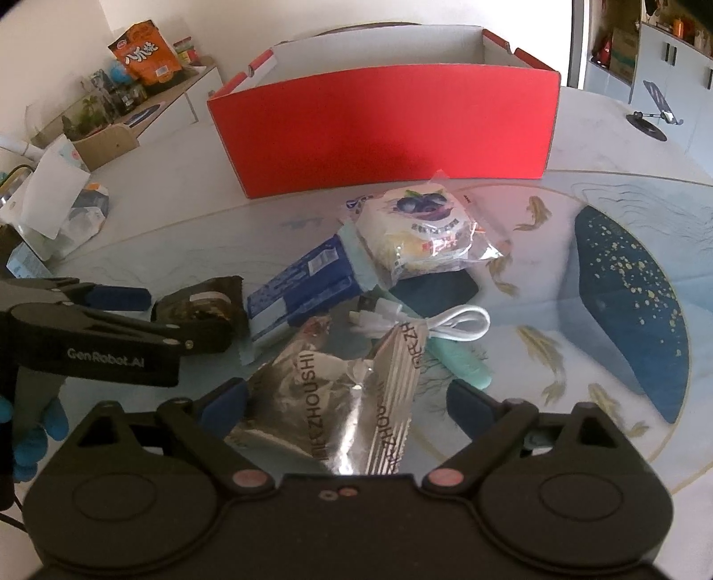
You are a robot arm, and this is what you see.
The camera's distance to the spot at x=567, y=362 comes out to 6.3 inches.
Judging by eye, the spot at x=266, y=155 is 10.0 inches from the camera.
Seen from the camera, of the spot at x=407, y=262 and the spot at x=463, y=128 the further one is the spot at x=463, y=128.
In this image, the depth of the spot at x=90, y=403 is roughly 7.9 inches.
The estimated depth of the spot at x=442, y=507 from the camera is 1.9 inches.
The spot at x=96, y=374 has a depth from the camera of 4.1 inches.
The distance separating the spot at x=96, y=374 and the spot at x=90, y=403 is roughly 6.0 inches.
